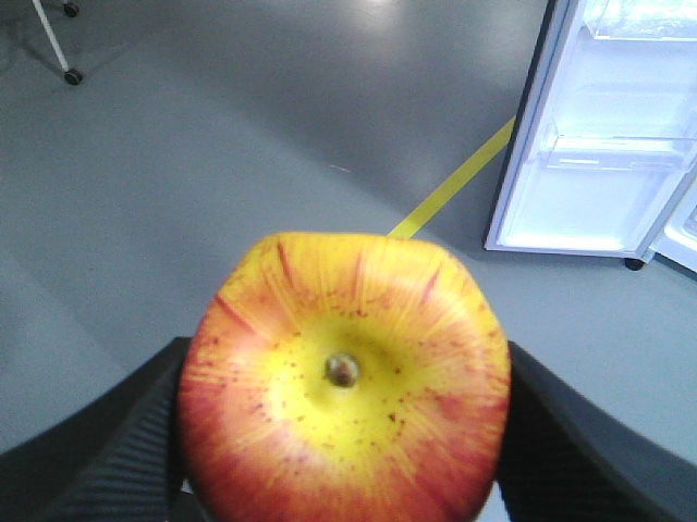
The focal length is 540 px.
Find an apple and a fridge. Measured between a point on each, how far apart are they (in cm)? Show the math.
Apple: at (344, 385), depth ≈ 10.2 cm
Fridge: at (599, 182), depth ≈ 115.7 cm
Gap in the image plane ≈ 56.6 cm
Depth gap = 115.7 - 10.2 = 105.5 cm
Distance = sqrt(gap in the image plane^2 + depth gap^2) = sqrt(56.6^2 + 105.5^2) = 119.7 cm
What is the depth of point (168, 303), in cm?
137.0
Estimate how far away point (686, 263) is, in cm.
134.8
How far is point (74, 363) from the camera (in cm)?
127.4
